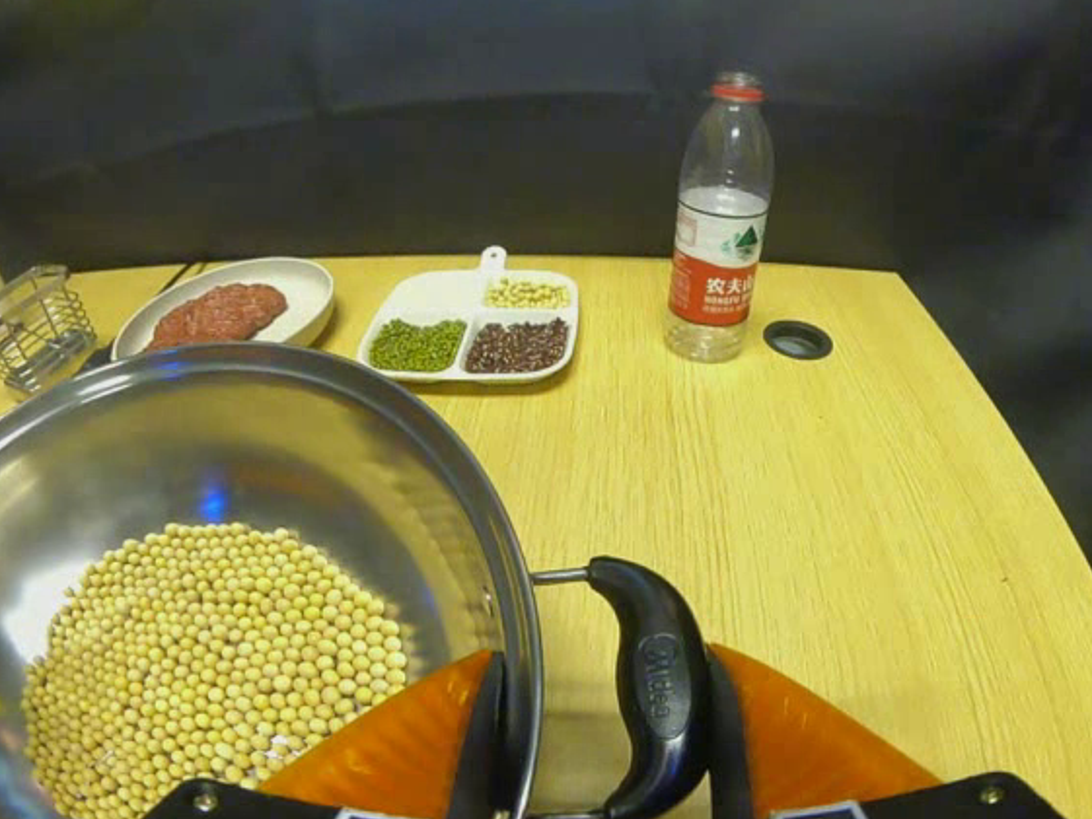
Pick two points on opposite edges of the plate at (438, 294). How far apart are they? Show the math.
True span: about 16.2 cm
Opposite edges: (377, 313), (578, 318)
Span in pixels = sqrt((578 - 377)^2 + (318 - 313)^2) = 201 px
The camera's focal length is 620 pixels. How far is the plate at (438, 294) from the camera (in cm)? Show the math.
Distance from the camera = focal length * true span / span in pixels = 620 * 16.2 / 201 = 50.0 cm
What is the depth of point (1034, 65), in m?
0.387
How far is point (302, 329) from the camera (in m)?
0.438
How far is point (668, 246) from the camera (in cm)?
57.4
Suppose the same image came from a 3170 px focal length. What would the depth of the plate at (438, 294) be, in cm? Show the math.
Distance from the camera = focal length * true span / span in pixels = 3170 * 16.2 / 201 = 255.5 cm
